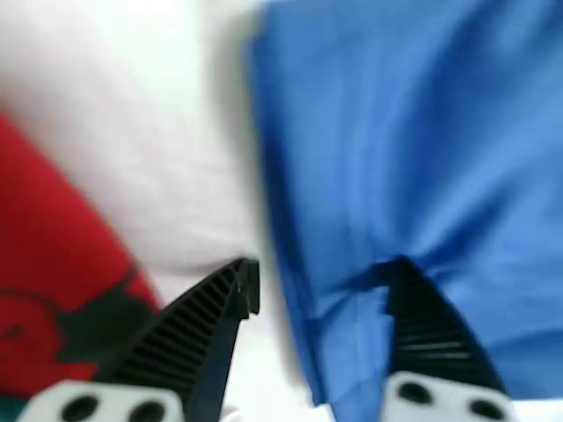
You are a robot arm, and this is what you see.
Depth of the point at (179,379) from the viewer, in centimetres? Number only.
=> 8.2
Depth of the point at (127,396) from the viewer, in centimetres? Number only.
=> 7.2
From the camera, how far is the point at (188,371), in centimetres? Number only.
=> 8.4
